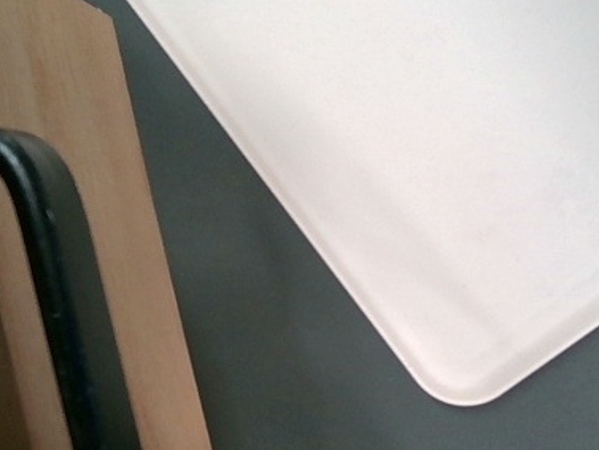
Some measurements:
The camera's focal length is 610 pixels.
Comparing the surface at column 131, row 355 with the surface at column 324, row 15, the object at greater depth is the surface at column 324, row 15.
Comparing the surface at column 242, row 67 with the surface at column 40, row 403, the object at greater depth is the surface at column 242, row 67.
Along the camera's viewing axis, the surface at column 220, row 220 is 40.0cm out.
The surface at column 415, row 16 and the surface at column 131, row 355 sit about 25.7cm from each other.
